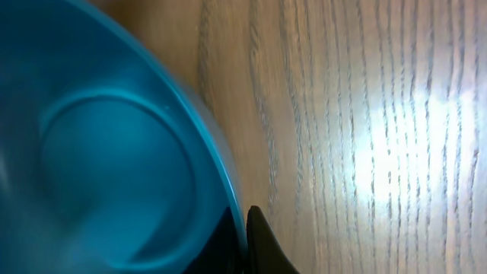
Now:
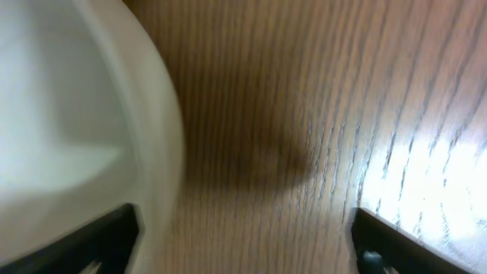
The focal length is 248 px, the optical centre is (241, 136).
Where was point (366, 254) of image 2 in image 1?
on the gripper
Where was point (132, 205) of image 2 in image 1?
on the gripper
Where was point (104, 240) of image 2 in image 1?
on the gripper
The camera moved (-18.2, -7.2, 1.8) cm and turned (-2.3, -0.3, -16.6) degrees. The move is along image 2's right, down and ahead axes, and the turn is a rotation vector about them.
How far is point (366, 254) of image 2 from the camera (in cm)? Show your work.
In image 1: it moves with the camera, so can't triangulate
Estimated depth ≈ 8.4 cm
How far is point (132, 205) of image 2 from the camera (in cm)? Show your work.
In image 1: it moves with the camera, so can't triangulate
Estimated depth ≈ 9.2 cm
